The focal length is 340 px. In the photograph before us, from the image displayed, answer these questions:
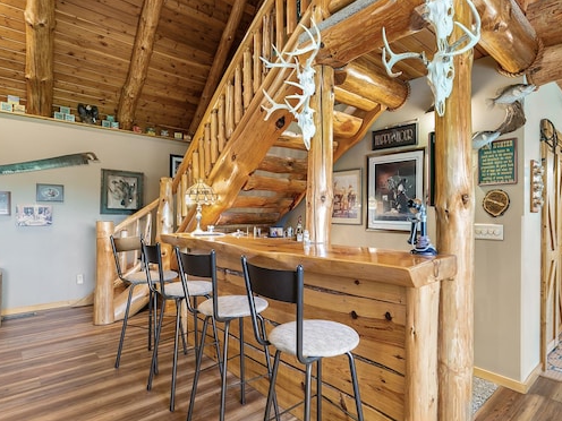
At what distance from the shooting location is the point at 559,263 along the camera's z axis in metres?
3.39

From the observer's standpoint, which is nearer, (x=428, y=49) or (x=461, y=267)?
(x=461, y=267)

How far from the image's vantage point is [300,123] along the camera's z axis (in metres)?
2.48

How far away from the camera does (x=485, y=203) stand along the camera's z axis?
8.76ft

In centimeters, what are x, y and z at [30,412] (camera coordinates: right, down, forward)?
(-160, 130, 235)

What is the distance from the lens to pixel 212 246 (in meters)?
2.73

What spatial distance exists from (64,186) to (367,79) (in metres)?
4.23

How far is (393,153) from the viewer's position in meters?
3.46

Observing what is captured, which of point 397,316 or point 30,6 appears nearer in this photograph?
point 397,316

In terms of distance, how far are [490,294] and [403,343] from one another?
1.56 meters

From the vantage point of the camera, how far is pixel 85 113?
5156 millimetres

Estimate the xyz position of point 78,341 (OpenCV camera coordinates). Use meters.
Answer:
(-2.00, 1.31, 3.61)

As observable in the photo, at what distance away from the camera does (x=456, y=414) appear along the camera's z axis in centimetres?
159

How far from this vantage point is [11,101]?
473cm

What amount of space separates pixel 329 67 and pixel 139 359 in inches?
115

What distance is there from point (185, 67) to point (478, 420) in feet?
18.0

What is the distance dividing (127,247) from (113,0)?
3.16m

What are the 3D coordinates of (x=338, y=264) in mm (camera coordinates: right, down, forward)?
(279, 259, 1625)

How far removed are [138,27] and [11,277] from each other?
3.54 m

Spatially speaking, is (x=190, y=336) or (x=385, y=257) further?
(x=190, y=336)

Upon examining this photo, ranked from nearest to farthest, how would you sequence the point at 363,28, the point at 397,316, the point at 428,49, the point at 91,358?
the point at 397,316 → the point at 363,28 → the point at 428,49 → the point at 91,358

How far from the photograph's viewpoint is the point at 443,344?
1.63 metres

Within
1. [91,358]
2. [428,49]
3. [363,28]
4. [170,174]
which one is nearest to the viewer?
[363,28]
